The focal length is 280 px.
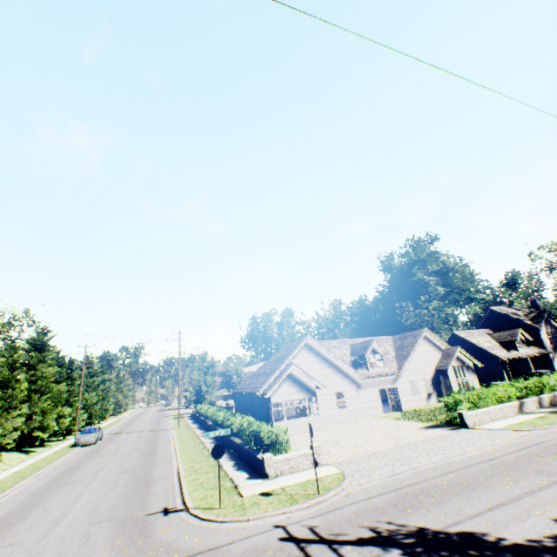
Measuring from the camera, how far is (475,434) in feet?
50.5

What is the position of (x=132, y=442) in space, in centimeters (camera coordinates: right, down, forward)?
(-1443, 1624, 2756)

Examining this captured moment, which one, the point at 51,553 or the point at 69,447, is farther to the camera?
the point at 69,447

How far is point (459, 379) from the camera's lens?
29906 millimetres

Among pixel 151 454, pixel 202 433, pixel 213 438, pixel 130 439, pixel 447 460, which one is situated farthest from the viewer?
pixel 130 439

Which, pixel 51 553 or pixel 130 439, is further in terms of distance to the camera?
pixel 130 439

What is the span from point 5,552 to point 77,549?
264cm

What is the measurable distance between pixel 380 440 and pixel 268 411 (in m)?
9.37

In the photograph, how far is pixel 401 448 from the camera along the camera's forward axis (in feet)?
48.0

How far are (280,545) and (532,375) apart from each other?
133 feet

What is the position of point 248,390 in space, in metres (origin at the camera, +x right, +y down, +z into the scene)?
(-2.79, 10.41, 25.92)

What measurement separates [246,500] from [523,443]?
13.0 meters

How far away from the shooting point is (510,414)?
1880 centimetres

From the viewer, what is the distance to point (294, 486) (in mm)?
11047

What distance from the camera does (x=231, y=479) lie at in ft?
42.3

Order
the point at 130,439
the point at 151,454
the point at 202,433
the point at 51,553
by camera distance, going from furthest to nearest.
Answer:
the point at 130,439 → the point at 202,433 → the point at 151,454 → the point at 51,553

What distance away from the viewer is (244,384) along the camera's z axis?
29734 mm

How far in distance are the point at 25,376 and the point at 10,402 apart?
198 inches

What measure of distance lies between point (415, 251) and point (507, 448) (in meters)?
64.1

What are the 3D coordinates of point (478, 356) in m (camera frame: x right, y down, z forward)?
(27.12, 10.58, 37.81)

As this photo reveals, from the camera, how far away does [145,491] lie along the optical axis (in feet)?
42.6

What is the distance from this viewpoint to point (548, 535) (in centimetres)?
652

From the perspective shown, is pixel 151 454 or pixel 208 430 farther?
pixel 208 430
